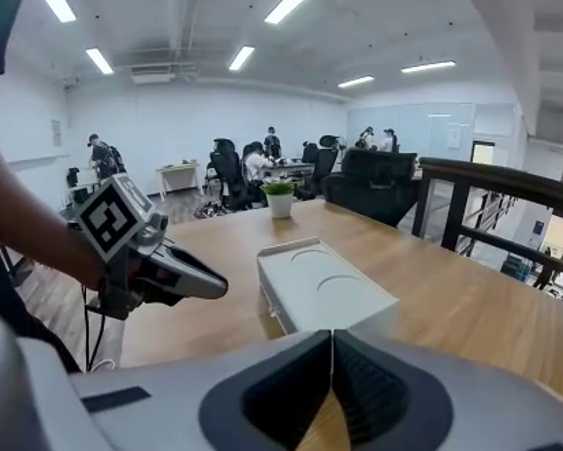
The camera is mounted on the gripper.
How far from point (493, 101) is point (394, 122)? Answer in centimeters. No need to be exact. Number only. 252
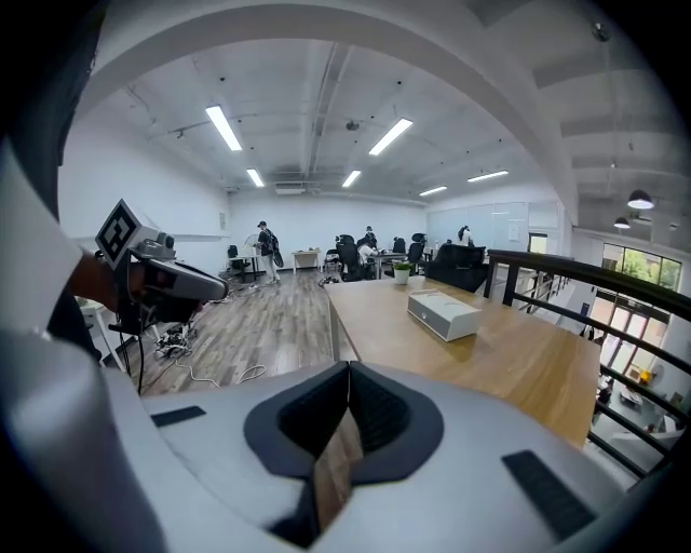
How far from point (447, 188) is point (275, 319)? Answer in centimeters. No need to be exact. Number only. 686
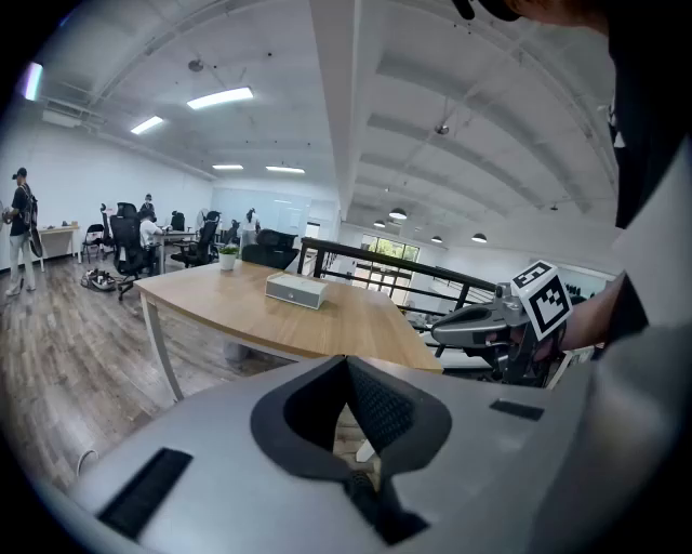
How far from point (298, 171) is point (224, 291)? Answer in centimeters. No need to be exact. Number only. 507
